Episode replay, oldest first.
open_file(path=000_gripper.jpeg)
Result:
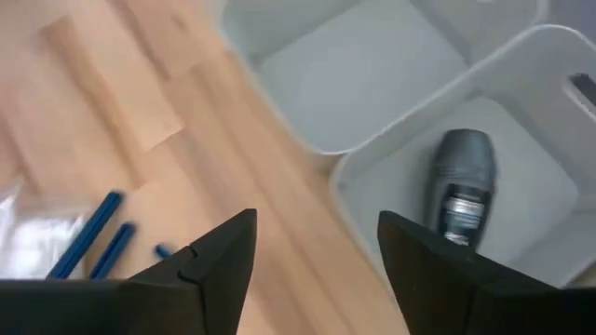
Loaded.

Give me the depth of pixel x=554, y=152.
about 0.245 m
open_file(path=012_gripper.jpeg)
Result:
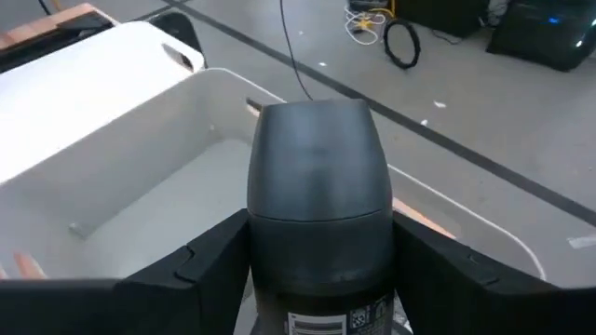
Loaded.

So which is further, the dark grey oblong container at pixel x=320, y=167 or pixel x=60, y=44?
pixel x=60, y=44
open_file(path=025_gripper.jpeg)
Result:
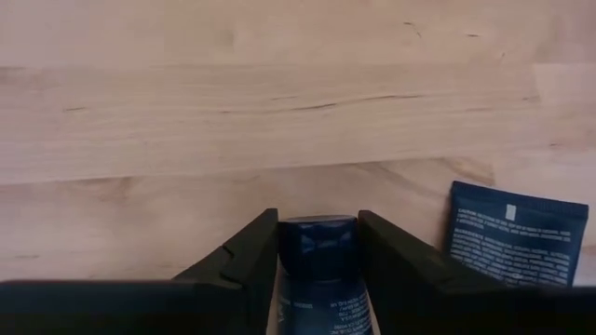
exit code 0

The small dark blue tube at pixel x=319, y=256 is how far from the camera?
about 0.088 m
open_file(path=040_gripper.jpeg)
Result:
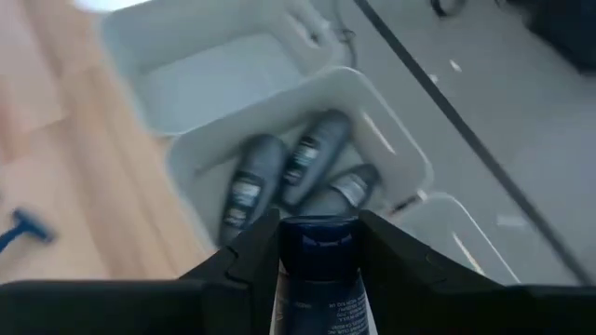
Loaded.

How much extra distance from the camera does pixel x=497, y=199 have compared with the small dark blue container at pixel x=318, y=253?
about 1.295 m
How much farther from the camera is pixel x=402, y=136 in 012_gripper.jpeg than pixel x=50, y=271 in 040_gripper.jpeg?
1.254 m
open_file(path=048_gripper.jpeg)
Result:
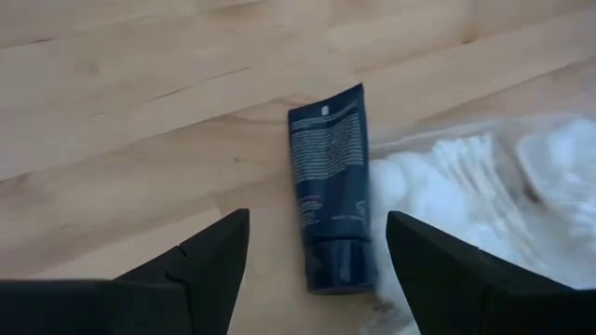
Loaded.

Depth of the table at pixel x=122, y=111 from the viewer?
about 0.162 m
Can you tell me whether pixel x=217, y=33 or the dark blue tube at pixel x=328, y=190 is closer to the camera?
the dark blue tube at pixel x=328, y=190
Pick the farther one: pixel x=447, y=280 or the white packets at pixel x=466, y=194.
the white packets at pixel x=466, y=194
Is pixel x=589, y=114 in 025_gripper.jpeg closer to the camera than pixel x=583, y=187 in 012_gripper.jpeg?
yes
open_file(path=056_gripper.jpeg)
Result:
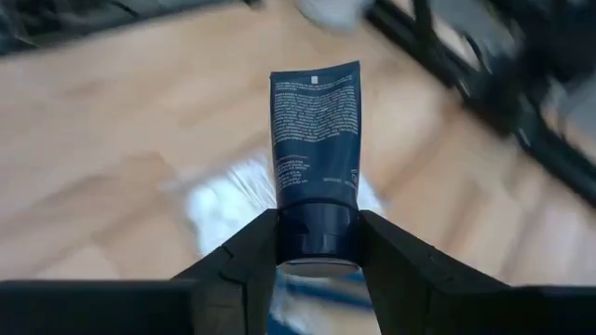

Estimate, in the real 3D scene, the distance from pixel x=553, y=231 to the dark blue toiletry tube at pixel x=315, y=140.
about 0.393 m
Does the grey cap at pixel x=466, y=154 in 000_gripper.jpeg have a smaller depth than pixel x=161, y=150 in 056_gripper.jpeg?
yes
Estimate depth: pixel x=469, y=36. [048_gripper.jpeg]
about 0.215 m
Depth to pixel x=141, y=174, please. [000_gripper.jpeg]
about 0.255 m
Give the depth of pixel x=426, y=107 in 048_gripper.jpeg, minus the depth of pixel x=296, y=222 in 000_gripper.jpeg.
-0.064 m
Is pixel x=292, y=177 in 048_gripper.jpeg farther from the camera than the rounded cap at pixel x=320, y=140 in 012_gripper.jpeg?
yes
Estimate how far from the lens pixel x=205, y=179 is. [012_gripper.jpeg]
about 0.276 m
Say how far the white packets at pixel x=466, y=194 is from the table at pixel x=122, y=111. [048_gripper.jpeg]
about 0.176 m
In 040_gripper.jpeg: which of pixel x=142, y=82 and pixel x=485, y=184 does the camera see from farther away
pixel x=485, y=184
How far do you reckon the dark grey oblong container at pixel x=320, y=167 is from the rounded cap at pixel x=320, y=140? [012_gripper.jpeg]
about 0.008 m
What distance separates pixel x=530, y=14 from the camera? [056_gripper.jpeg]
about 0.284 m
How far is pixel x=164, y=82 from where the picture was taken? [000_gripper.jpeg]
about 0.273 m
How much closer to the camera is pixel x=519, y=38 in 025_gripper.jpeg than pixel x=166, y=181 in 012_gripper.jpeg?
0.132 m
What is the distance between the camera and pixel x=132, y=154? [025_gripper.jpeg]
about 0.112 m
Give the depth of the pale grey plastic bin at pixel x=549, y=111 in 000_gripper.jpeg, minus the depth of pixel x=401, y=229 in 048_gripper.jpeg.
0.135 m
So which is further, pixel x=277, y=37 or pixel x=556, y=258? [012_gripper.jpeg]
pixel x=277, y=37
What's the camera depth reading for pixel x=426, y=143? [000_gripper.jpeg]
about 0.254 m
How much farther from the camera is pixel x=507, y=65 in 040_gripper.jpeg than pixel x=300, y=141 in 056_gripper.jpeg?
1.599 m
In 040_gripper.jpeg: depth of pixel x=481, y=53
about 1.700 m
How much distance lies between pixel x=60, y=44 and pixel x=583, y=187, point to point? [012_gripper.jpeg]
about 1.815 m
